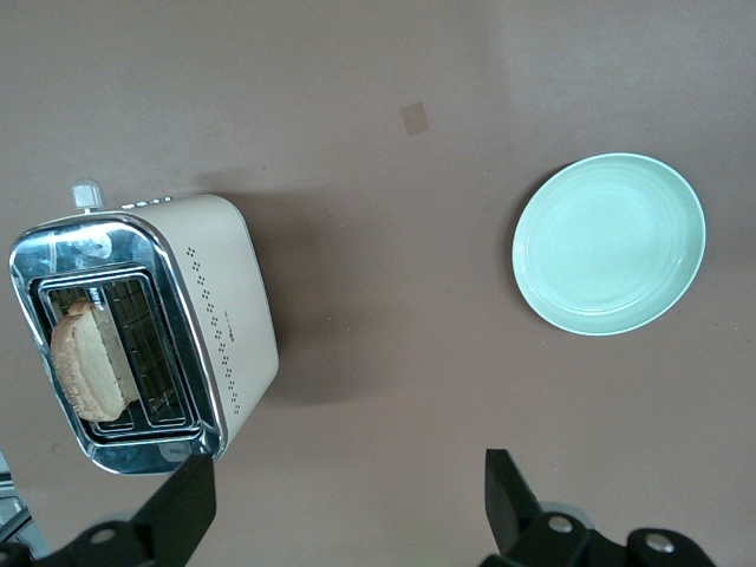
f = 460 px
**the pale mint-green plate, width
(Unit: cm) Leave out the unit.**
20.2

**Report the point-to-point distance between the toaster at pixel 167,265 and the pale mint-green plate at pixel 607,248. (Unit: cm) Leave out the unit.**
44.6

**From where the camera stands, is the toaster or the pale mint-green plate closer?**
toaster

